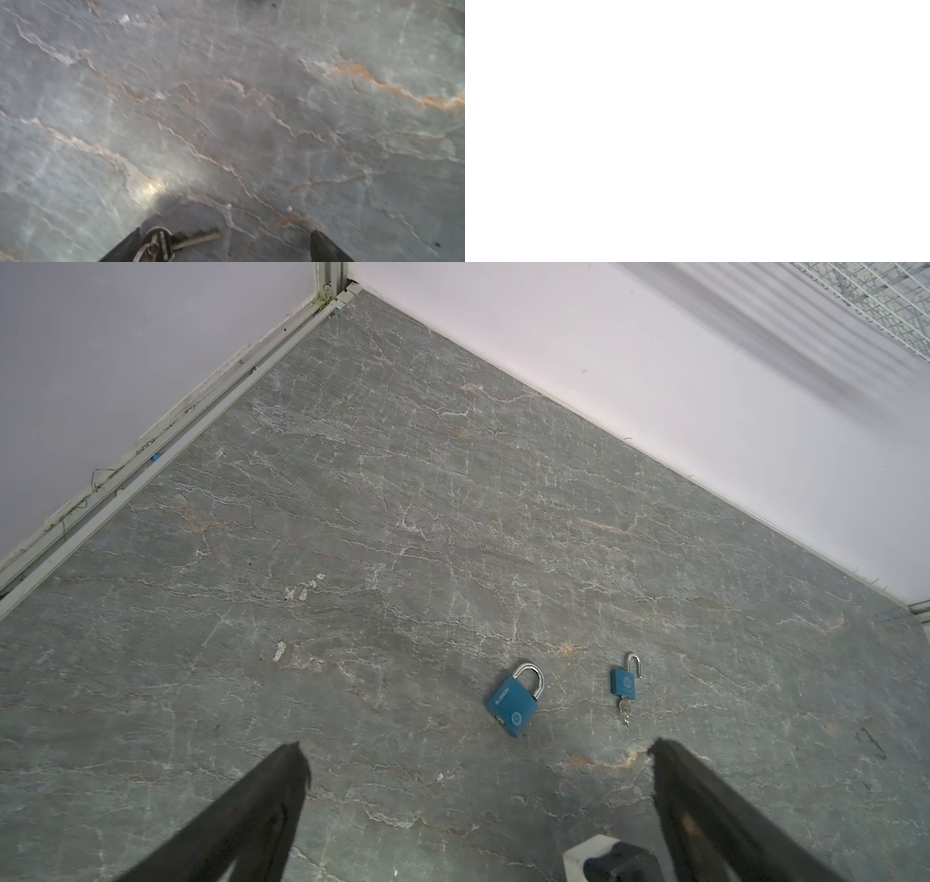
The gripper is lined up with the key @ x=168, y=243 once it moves 31 mm to the left and 4 mm down.
